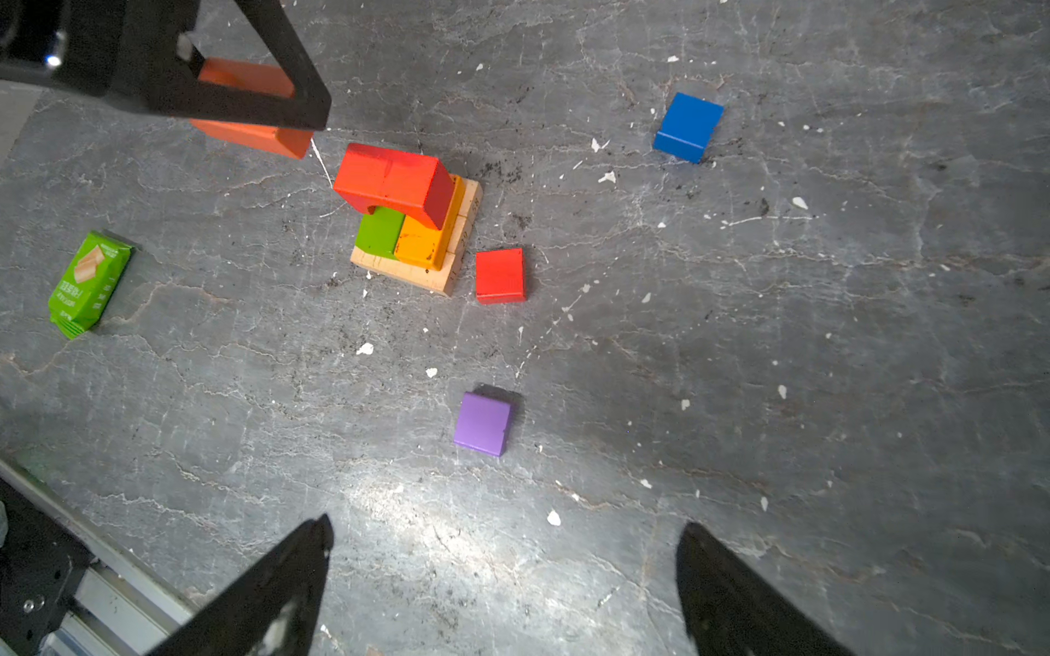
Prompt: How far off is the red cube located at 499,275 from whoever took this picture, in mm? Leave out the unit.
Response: 231

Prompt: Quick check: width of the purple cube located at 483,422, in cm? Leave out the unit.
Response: 2.9

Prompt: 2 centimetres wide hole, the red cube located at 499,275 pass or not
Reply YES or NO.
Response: NO.

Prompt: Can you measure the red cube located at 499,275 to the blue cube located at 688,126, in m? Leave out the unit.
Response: 0.143

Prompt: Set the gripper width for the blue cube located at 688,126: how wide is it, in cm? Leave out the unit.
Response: 3.1

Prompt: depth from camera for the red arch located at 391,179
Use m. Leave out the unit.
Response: 0.208

